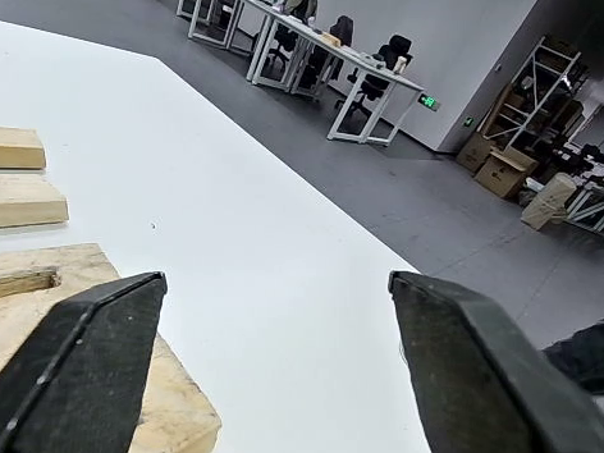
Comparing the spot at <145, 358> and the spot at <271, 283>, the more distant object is the spot at <271, 283>.
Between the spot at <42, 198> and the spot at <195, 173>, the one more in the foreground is the spot at <42, 198>.
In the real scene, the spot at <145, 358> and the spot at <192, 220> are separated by 10.7 in, point to point.
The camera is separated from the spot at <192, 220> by 13.7 in.
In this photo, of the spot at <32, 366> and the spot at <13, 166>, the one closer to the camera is the spot at <32, 366>.
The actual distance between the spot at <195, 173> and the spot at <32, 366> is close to 15.2 in.
